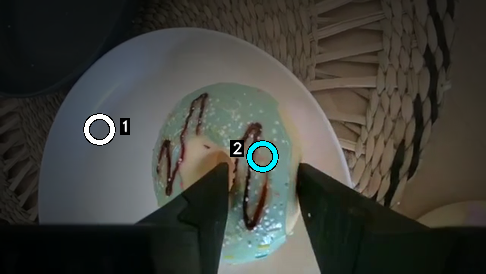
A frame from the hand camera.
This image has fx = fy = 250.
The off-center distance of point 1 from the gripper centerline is 111 mm to the left.
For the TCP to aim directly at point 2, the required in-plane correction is 3 mm to the left and 13 mm up.
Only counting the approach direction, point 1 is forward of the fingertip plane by 67 mm.
